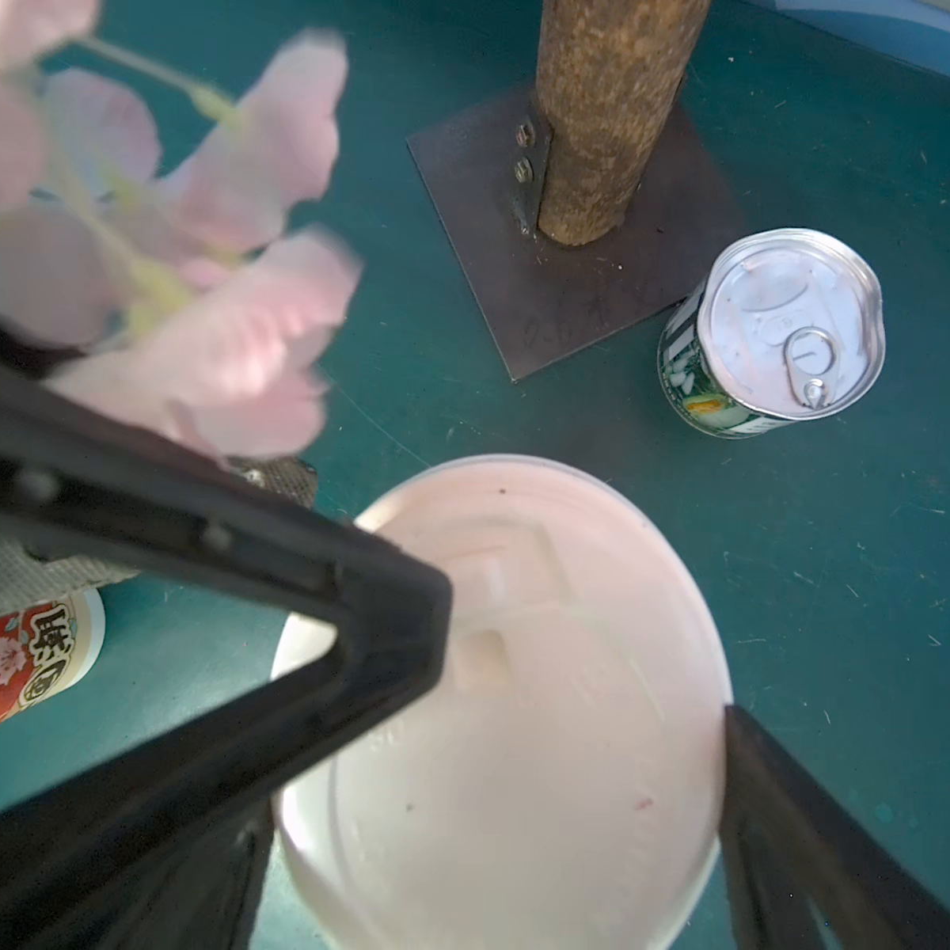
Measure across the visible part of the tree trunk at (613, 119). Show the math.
Actual span ≈ 5.2 cm
Edges: (531, 103), (662, 130)
Span in pixels = √((662 − 531)² + (130 − 103)²) = 134 px
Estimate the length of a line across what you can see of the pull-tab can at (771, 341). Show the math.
Actual span ≈ 7.3 cm
Edges: (744, 237), (793, 422)
Span in pixels = √((793 − 744)² + (422 − 237)²) = 191 px
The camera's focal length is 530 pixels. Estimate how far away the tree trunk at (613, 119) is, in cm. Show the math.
Distance from the camera = focal length × actual span ÷ span in pixels = 530 × 5.2 ÷ 134 = 20.6 cm
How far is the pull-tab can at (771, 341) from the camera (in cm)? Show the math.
Distance from the camera = focal length × actual span ÷ span in pixels = 530 × 7.3 ÷ 191 = 20.3 cm
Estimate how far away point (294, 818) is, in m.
0.09
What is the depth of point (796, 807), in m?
0.07
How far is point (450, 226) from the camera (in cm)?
29.2
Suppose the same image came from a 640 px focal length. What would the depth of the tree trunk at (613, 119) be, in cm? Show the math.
Distance from the camera = focal length × actual span ÷ span in pixels = 640 × 5.2 ÷ 134 = 24.8 cm
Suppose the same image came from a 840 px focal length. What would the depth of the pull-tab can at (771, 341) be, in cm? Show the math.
Distance from the camera = focal length × actual span ÷ span in pixels = 840 × 7.3 ÷ 191 = 32.1 cm
